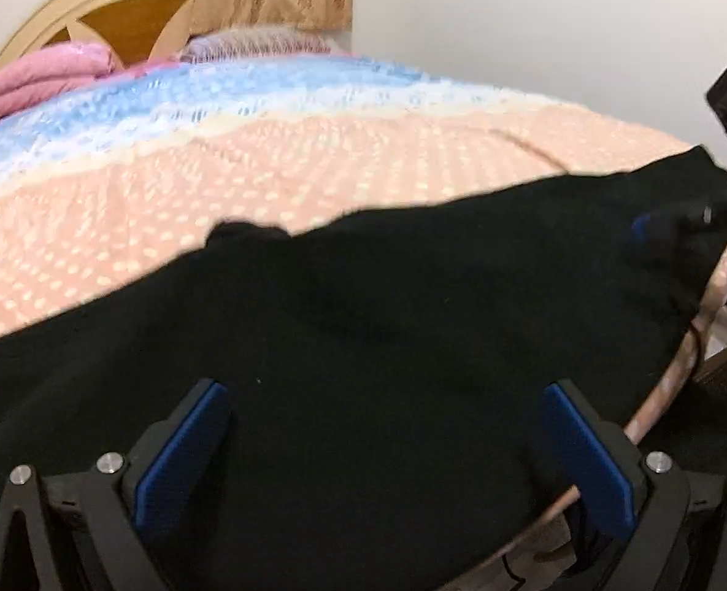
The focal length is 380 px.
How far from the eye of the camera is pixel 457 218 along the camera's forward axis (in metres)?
0.201

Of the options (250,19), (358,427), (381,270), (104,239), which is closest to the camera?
(358,427)

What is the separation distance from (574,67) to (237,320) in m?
1.631

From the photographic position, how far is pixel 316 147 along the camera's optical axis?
34.2 centimetres

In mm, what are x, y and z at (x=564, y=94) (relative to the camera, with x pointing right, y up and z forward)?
(835, 835, 1245)

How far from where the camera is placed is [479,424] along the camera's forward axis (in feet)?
0.399

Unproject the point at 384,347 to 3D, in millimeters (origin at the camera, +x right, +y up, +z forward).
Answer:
(8, -20, 144)

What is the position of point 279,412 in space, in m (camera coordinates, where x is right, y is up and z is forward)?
(-0.029, -0.040, 0.122)

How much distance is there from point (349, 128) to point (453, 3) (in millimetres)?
1777

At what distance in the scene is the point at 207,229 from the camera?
222mm

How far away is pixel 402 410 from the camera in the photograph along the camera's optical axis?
0.411 feet

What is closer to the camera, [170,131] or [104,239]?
[104,239]

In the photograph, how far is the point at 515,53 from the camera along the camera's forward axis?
1.347m

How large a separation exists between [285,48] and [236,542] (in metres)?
1.682

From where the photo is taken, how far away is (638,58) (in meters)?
0.880

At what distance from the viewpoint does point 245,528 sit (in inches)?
3.87

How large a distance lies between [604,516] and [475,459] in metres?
0.054

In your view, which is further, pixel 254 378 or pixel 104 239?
pixel 104 239

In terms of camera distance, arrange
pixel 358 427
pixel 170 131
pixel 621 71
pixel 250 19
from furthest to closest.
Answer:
1. pixel 250 19
2. pixel 621 71
3. pixel 170 131
4. pixel 358 427

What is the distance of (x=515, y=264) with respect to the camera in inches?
7.07

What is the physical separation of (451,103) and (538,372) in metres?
0.588

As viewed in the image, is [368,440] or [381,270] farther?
[381,270]

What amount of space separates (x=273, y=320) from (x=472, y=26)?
1.968 meters
